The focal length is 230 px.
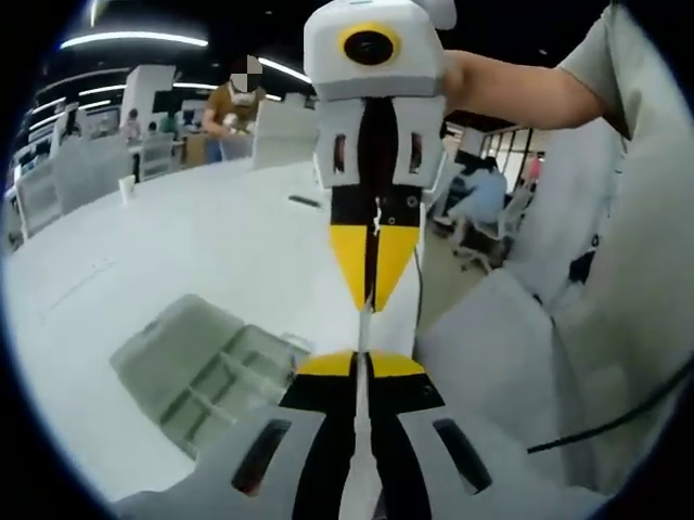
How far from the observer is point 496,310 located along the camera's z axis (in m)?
0.225

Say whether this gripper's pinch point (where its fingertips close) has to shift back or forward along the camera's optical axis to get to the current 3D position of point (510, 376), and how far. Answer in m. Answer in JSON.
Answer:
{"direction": "forward", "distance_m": 0.041}

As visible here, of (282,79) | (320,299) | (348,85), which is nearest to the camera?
(348,85)

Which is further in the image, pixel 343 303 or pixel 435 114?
pixel 343 303

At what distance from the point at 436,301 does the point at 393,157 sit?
1824 mm

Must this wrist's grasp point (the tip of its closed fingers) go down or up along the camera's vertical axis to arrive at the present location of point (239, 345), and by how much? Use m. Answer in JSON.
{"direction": "down", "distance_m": 0.049}

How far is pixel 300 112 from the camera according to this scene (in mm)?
1191

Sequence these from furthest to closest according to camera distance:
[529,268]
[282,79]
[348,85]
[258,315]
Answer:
[282,79] > [529,268] > [258,315] > [348,85]

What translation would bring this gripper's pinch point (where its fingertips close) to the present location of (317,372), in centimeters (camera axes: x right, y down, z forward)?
(-1.4, 0.0, -3.8)

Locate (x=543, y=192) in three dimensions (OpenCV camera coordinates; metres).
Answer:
(2.051, -0.665, 1.849)

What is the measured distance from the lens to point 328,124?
127 millimetres

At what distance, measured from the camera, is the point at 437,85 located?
0.097 metres

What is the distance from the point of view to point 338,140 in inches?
5.05

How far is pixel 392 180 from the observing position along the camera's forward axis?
119 millimetres

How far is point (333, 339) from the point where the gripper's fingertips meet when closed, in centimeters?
18.4

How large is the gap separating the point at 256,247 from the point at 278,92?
5.214m

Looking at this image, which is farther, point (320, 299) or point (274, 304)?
point (320, 299)

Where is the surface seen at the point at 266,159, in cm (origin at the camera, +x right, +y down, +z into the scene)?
(-47.5, -48.7, 107.1)

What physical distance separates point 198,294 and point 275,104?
1075 millimetres

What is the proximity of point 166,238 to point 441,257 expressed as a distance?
8.449ft

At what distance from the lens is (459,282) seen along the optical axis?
212.6 cm

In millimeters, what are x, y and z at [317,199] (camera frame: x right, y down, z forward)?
(-139, -185, 783)

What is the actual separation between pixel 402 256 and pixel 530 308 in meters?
0.181

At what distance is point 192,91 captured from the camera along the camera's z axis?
8.630 ft

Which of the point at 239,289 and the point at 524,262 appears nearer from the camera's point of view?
the point at 239,289

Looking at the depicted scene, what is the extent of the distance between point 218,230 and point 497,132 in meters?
6.317

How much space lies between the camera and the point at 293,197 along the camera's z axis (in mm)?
734
